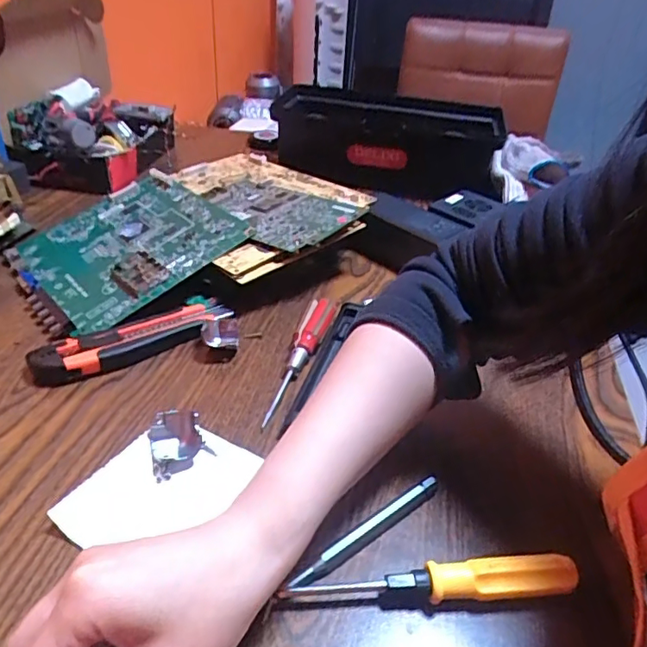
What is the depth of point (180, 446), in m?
0.353
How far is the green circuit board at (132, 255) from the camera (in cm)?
54.8
